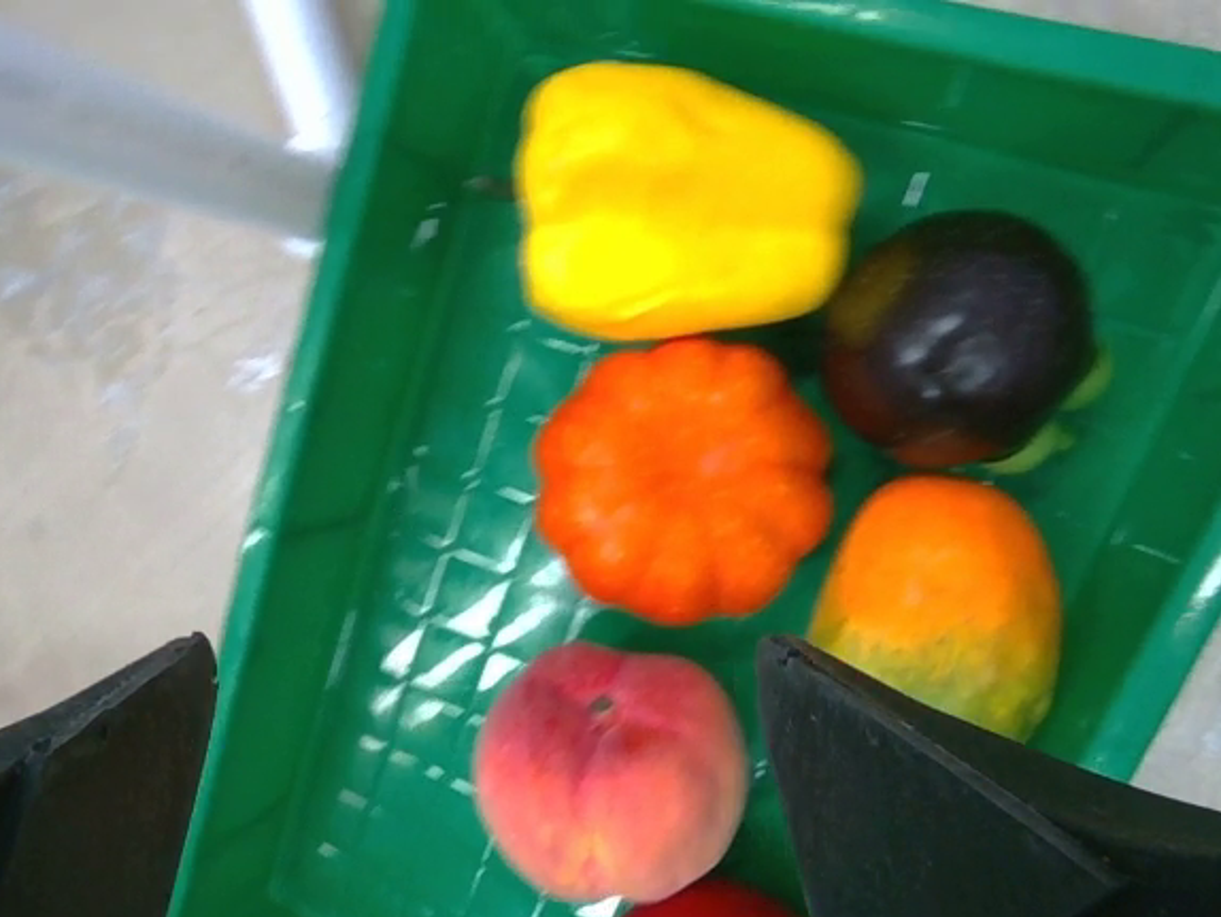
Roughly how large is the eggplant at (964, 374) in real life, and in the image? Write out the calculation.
Real size: about 6.0 cm
Edge pixels: (964, 211), (964, 462)
Apparent size = 462 - 211 = 251 px
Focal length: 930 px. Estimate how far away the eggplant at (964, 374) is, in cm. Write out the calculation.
Distance from the camera = focal length * real size / apparent size = 930 * 6.0 / 251 = 22.2 cm
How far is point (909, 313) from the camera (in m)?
0.218
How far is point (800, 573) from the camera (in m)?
0.288
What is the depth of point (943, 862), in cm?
8.5
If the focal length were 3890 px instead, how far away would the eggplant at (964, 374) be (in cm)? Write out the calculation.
Distance from the camera = focal length * real size / apparent size = 3890 * 6.0 / 251 = 93.0 cm
